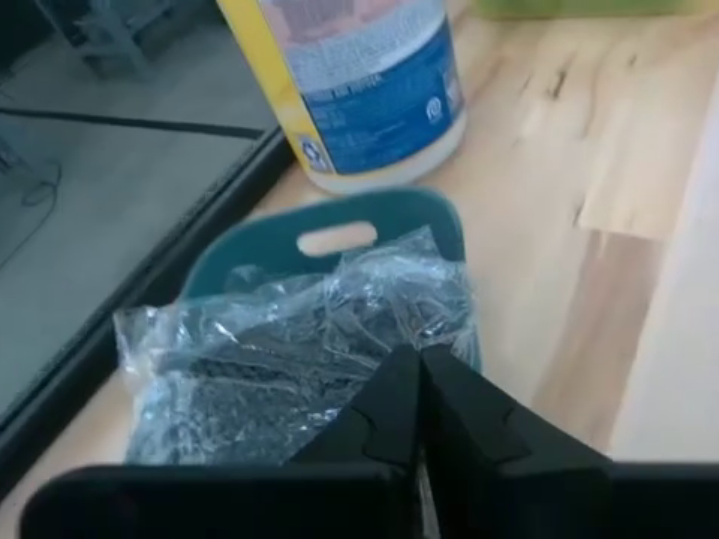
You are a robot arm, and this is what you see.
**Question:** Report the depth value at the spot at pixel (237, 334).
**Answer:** 14.0 centimetres

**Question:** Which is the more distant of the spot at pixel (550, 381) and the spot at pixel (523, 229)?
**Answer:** The spot at pixel (523, 229)

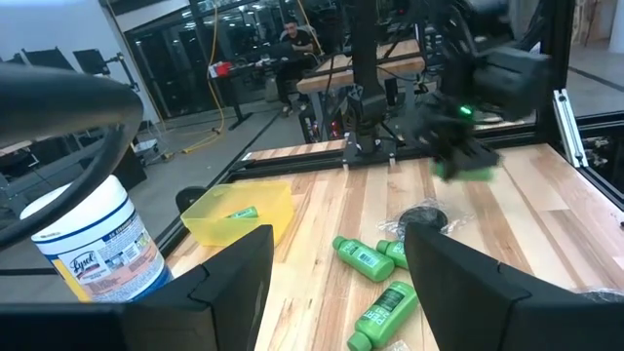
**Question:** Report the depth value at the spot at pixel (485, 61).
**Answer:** 38.3 centimetres

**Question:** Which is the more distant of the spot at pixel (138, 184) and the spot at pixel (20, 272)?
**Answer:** The spot at pixel (138, 184)

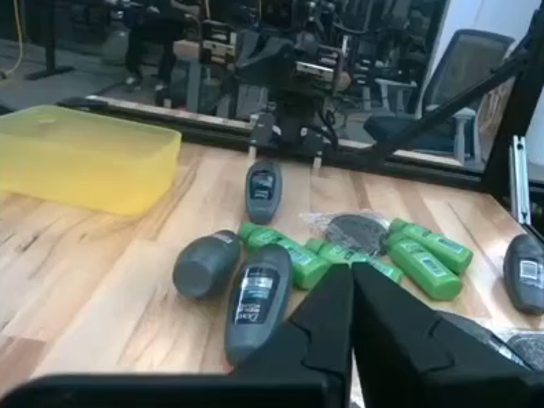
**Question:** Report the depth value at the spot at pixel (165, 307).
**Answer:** 36.5 centimetres

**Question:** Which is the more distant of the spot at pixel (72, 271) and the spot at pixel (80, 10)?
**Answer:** The spot at pixel (80, 10)

